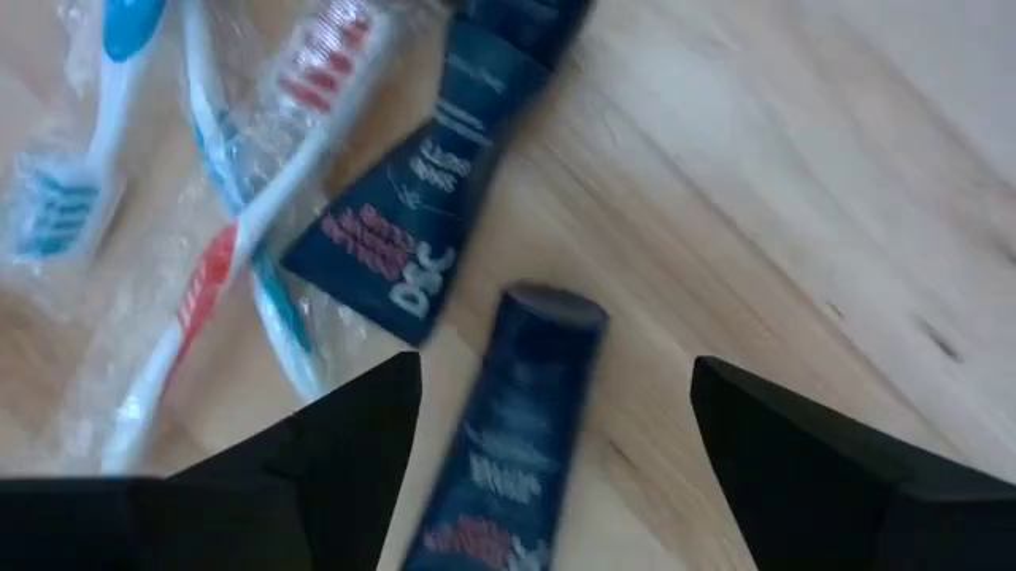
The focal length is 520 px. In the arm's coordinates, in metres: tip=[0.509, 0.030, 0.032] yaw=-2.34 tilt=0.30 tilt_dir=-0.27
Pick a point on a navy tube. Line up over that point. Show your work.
Navy tube: pixel (511, 421)
Spot straight below the gripper: (562, 359)
Gap right in the picture ≈ -0.012 m
Gap up in the picture ≈ -0.016 m
Picture right, in the arm's axes = (cos(yaw), sin(yaw)) = (cos(-2.34), sin(-2.34)) = (-0.696, -0.718)
Picture up, in the arm's axes = (-sin(yaw), cos(yaw)) = (0.718, -0.696)
Move = gap right × picture right + gap up × picture up = -0.012 × (-0.696, -0.718) + (-0.016) × (0.718, -0.696) = (-0.003, 0.020) m
New position = tip + move = (0.509, 0.030) + (-0.003, 0.020) = (0.506, 0.050) m
Distance to move = √((-0.003)² + 0.020²) = 0.02022 m
Lined up already (within 0.02 m)? 0.02022 ≥ 0.02, so no
